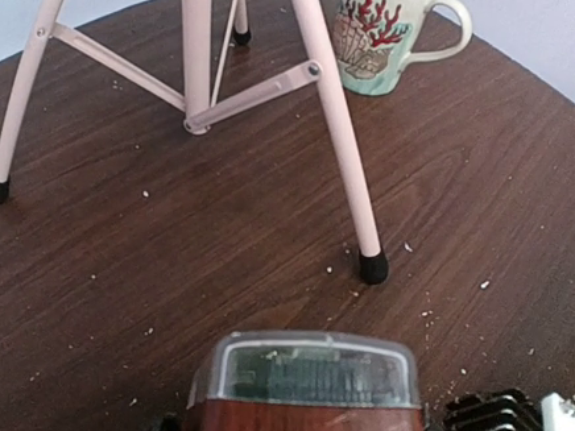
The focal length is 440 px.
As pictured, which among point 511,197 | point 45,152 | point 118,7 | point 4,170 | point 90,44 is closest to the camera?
point 90,44

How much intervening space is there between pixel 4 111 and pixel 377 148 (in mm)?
367

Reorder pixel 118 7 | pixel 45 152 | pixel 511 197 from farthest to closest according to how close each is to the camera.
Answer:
pixel 118 7, pixel 511 197, pixel 45 152

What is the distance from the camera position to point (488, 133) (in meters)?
0.431

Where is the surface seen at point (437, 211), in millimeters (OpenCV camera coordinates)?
(125, -3, 358)

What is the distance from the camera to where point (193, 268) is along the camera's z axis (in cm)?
30.0

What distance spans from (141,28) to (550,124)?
1.654ft

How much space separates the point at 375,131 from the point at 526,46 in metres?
0.367

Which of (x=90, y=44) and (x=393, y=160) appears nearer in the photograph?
(x=90, y=44)

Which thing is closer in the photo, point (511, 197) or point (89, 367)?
point (89, 367)

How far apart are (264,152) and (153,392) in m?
0.214

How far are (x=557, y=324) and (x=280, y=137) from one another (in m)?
0.284

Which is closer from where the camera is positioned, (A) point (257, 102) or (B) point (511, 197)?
(A) point (257, 102)

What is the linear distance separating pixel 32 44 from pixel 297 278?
234mm

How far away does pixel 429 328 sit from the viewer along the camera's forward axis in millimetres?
293

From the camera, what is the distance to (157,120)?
383 mm

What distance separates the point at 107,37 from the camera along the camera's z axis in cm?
45.9

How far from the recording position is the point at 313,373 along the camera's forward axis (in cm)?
7.0

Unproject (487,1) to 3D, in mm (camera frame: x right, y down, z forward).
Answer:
(307, -327, 581)

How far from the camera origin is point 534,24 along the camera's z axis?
542 millimetres

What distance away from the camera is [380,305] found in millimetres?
301

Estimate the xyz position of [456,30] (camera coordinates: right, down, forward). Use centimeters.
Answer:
(24.3, -26.5, 56.9)

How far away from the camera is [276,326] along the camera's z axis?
28.3cm
